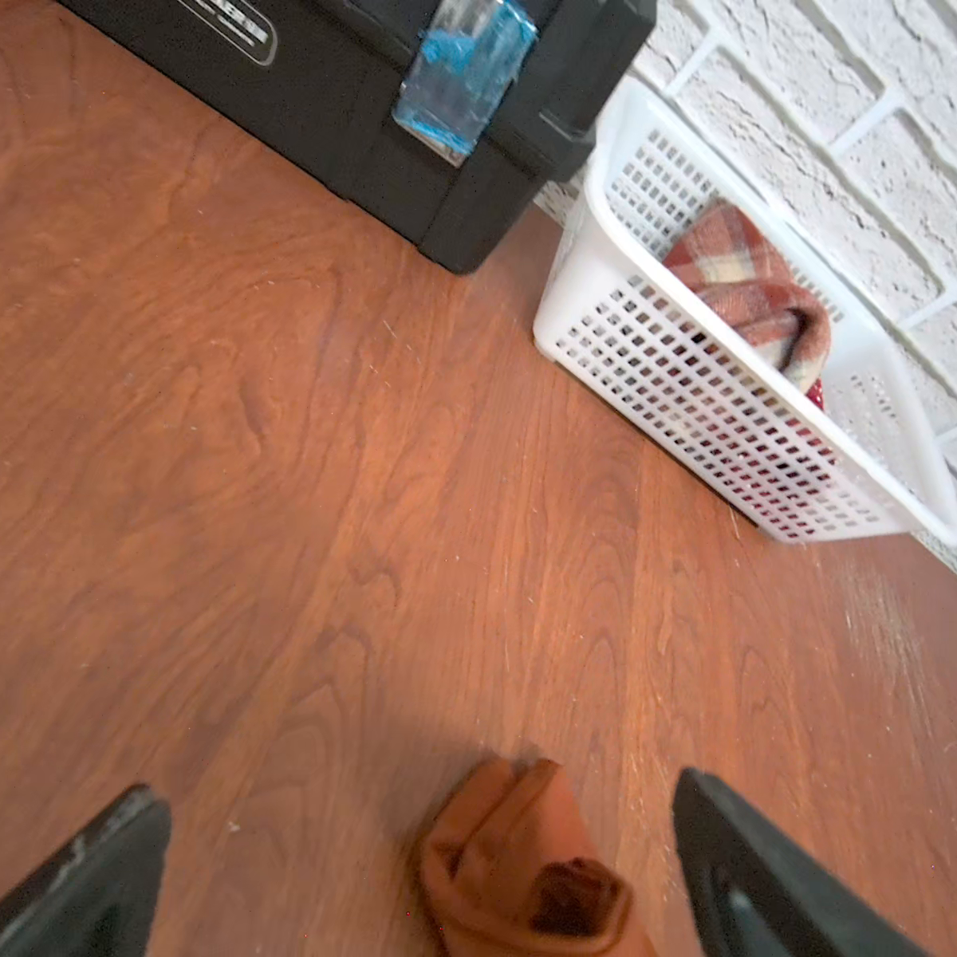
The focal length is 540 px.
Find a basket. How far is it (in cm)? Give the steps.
Pixel: (840, 473)
Endpoints: (576, 201), (923, 530)
Size in pixels = √((923 − 576)² + (530 − 201)²) = 478 px
Physical size ≈ 30.7 cm
Distance from the camera = focal length × physical size ÷ size in pixels = 540 × 30.7 ÷ 478 = 34.7 cm
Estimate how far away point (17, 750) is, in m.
0.16
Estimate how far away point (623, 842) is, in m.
0.25
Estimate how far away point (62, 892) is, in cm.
6.8
